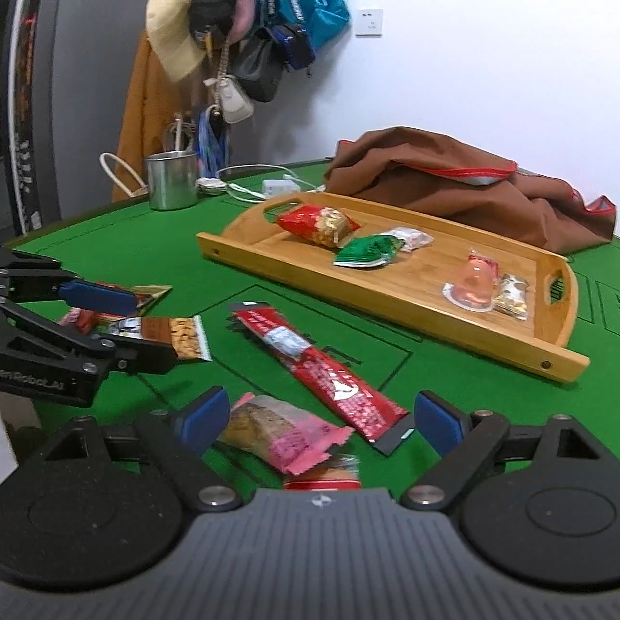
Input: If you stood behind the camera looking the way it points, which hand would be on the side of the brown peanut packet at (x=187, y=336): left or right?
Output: Left
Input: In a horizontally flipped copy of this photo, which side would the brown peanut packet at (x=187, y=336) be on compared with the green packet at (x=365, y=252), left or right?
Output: Right
